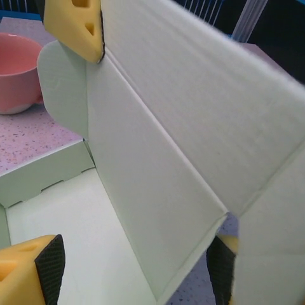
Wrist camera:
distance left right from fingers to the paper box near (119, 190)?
It comes to 1.2 centimeters left.
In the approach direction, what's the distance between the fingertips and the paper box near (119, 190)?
Looks like 8.8 centimeters.
